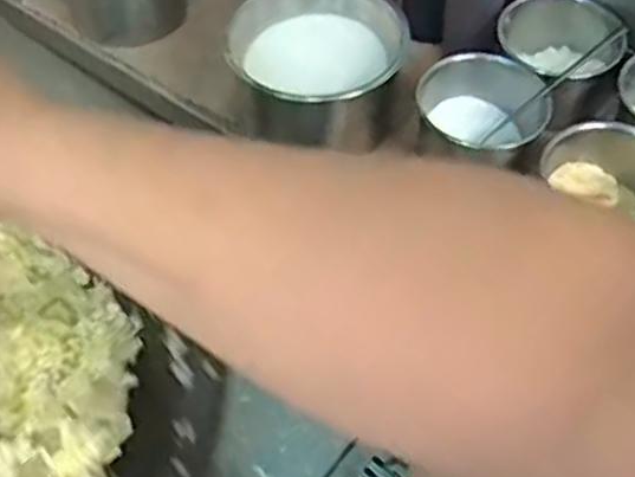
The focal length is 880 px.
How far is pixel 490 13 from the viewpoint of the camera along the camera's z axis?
0.863 m

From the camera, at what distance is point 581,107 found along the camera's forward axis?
826 millimetres

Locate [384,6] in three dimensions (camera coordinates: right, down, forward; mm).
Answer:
(65, -225, 833)

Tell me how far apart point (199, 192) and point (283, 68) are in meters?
0.534

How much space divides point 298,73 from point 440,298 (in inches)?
21.55

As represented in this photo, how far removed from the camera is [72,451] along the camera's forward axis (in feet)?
1.674

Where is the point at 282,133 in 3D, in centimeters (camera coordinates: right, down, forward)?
(-3.4, -10.2, 83.4)

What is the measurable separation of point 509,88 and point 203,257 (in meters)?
0.581

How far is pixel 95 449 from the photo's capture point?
509mm

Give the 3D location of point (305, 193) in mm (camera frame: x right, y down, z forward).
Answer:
(-4, -16, 298)

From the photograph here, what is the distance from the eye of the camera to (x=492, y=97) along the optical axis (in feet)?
2.753

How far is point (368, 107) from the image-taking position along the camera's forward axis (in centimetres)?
85.0

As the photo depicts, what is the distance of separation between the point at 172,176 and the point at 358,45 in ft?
1.845

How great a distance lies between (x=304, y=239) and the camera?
0.299m

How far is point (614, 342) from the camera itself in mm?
280

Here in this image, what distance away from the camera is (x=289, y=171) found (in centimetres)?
30.3
